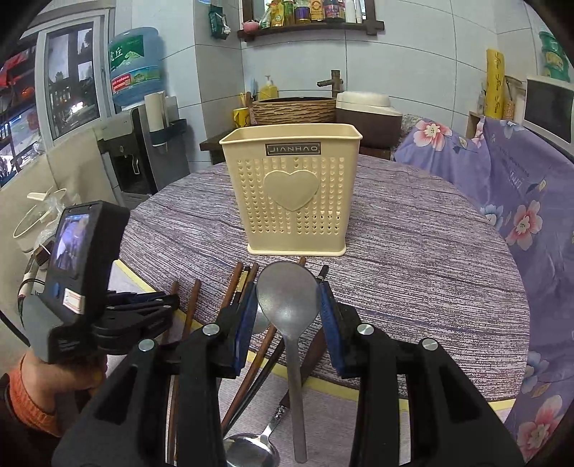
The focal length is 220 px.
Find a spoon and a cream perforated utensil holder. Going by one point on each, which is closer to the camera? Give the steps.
Spoon: at (287, 291), depth ≈ 11.2 cm
Cream perforated utensil holder: at (291, 174), depth ≈ 21.7 cm
Depths: 11.2 < 21.7
Answer: spoon
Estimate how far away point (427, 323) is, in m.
0.187
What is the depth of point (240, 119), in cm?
103.8
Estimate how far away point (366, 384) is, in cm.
5.0
